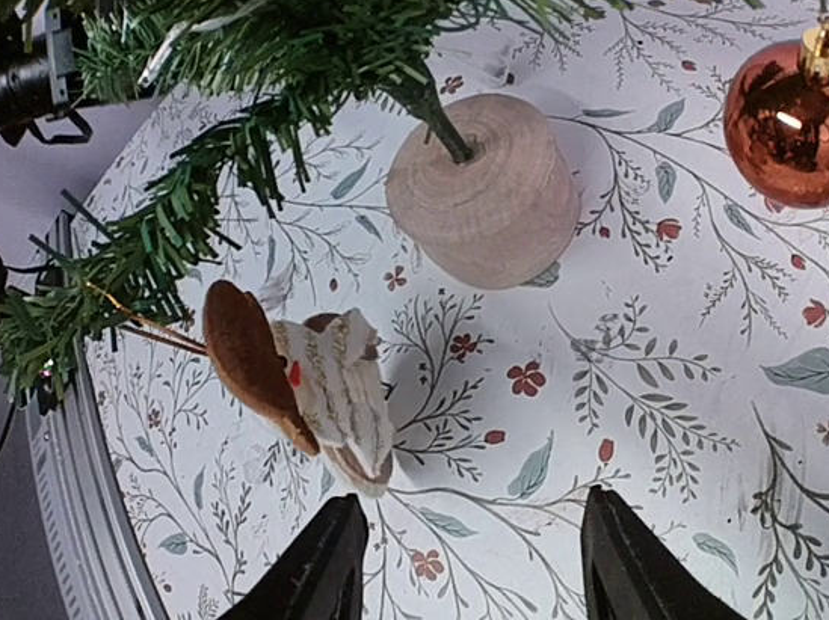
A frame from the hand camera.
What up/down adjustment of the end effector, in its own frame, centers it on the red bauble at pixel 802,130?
7.0 centimeters up
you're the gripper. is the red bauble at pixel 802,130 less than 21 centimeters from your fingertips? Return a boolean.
True
